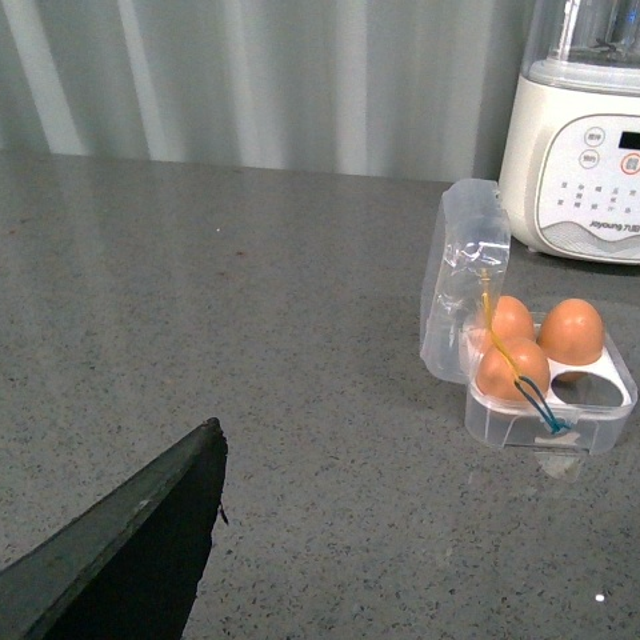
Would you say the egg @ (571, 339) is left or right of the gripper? Right.
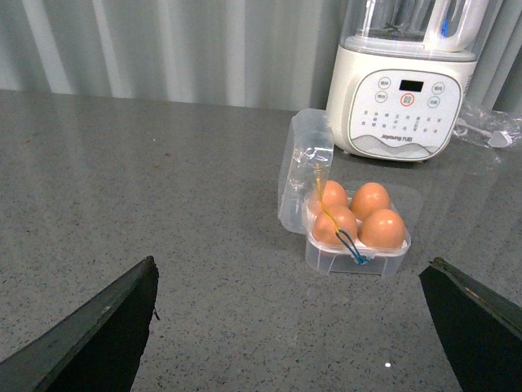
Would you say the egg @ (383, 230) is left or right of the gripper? Right.
